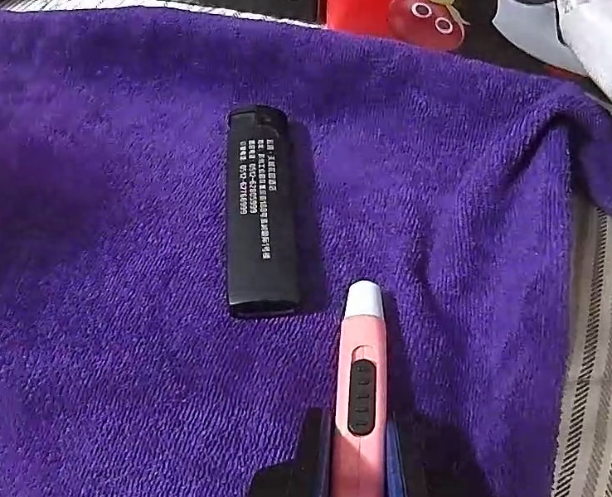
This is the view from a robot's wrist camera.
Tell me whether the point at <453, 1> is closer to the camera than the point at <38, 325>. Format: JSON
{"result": false}

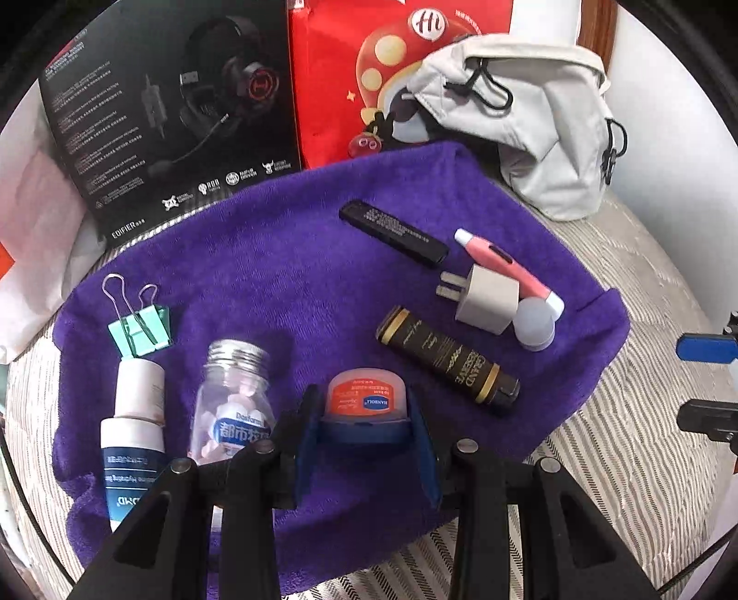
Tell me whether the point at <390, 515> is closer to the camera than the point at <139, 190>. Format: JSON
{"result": true}

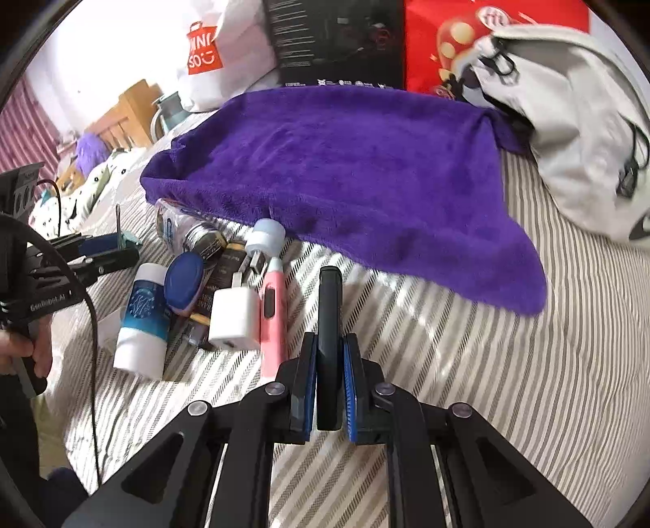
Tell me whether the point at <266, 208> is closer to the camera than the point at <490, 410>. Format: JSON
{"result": false}

